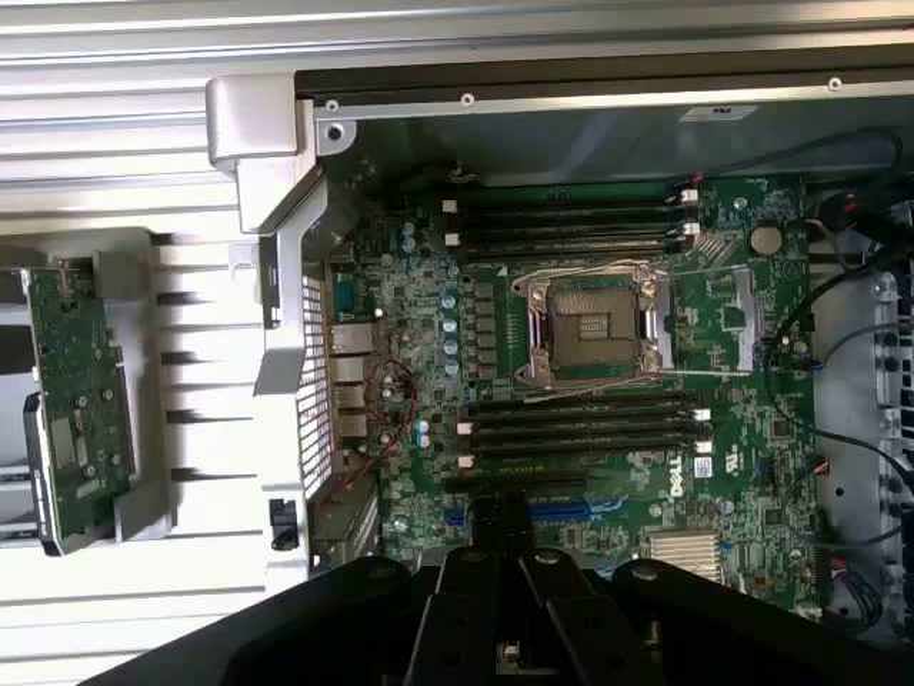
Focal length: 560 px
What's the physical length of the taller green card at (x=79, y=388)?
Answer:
Estimated 15.5 centimeters.
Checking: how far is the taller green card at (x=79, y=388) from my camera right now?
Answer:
Maybe 31.8 centimeters.
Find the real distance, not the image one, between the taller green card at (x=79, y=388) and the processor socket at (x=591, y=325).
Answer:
That's roughly 30.6 centimeters.
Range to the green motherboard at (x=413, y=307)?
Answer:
35.8 centimeters or so.
